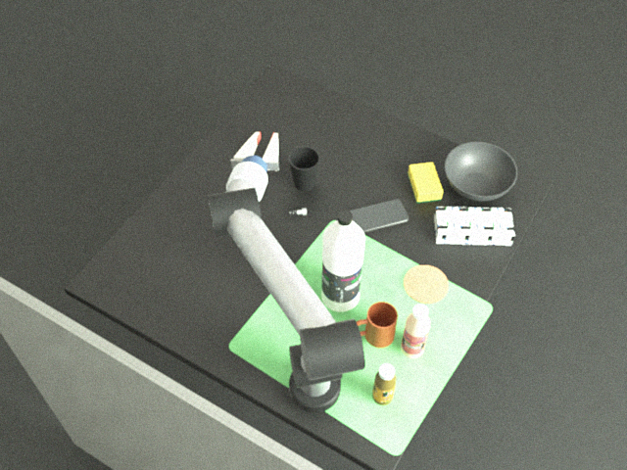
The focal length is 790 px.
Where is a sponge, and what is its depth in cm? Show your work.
Pixel: (424, 182)
Opposite edges: (419, 164), (430, 201)
Span in pixels = √((430 − 419)² + (201 − 164)²) = 39 px
True span ≈ 10.3 cm
Distance = focal length × true span ÷ span in pixels = 790 × 10.3 ÷ 39 = 208.6 cm
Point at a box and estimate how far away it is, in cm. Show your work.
Pixel: (473, 225)
Opposite edges: (435, 225), (512, 226)
Span in pixels = √((512 − 435)² + (226 − 225)²) = 77 px
True span ≈ 18.7 cm
Distance = focal length × true span ÷ span in pixels = 790 × 18.7 ÷ 77 = 191.9 cm
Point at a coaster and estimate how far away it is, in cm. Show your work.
Pixel: (425, 284)
Opposite edges: (404, 284), (448, 284)
Span in pixels = 448 − 404 = 44 px
True span ≈ 10.4 cm
Distance = focal length × true span ÷ span in pixels = 790 × 10.4 ÷ 44 = 186.7 cm
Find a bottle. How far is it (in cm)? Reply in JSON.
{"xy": [384, 385], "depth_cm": 161.1}
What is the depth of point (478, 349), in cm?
246.3
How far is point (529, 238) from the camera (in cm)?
270.9
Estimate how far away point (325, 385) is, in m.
1.635
